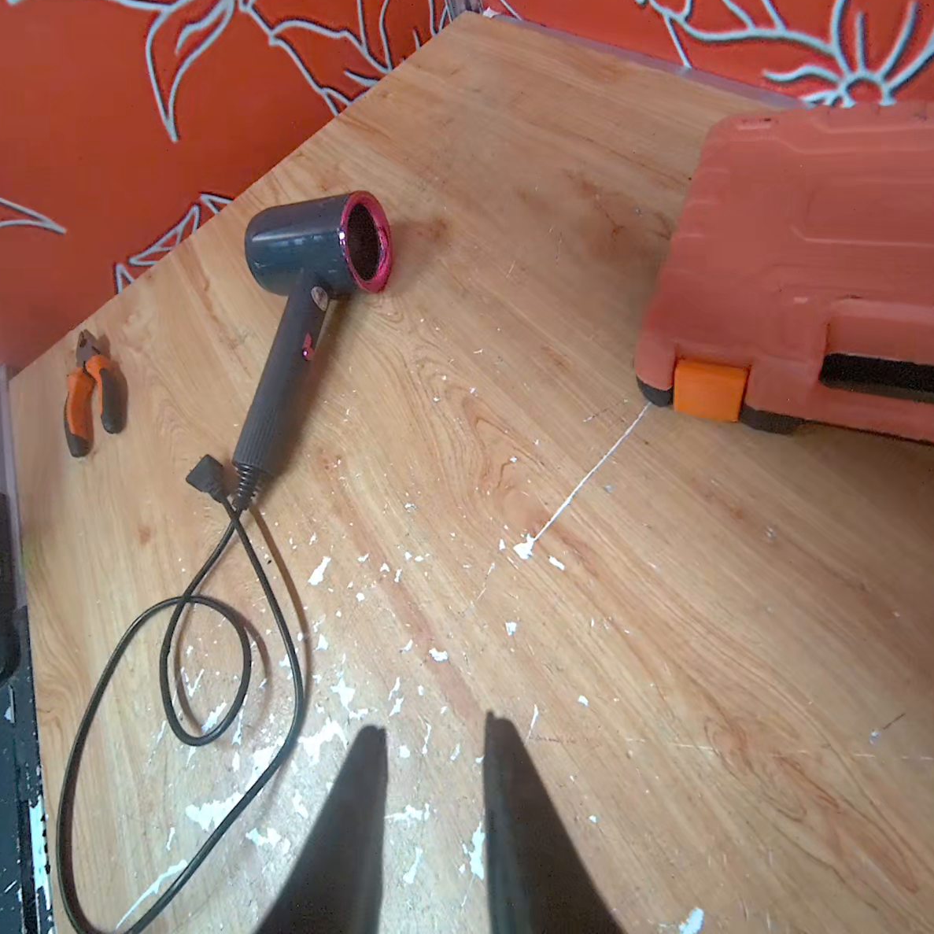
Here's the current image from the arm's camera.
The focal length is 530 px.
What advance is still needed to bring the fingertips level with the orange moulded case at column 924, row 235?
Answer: about 0.22 meters
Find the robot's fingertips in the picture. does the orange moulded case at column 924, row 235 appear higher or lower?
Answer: higher
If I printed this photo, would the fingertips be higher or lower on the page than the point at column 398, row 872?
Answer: higher
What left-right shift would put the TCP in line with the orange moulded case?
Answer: 0.24 meters right
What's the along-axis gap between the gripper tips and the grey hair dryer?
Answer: about 0.39 meters
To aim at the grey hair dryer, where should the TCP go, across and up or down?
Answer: 0.11 meters left / 0.04 meters up
